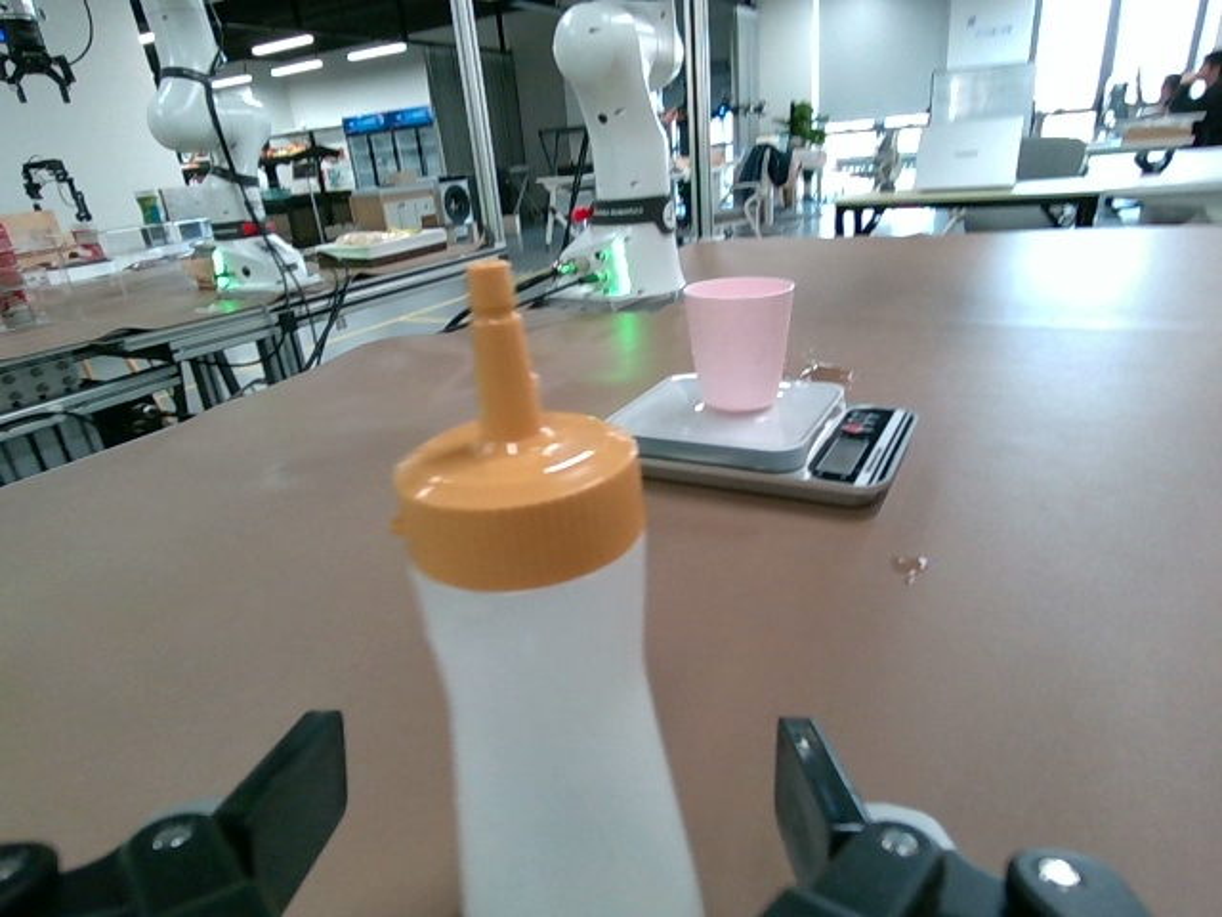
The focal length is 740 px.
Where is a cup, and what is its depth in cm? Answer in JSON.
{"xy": [736, 314], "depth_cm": 47.8}
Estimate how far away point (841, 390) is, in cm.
55.2
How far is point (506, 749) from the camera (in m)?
0.15
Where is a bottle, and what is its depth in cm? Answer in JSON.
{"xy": [520, 520], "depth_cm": 13.4}
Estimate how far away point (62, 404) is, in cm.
123.6
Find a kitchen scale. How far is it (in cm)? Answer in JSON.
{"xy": [816, 447], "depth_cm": 48.9}
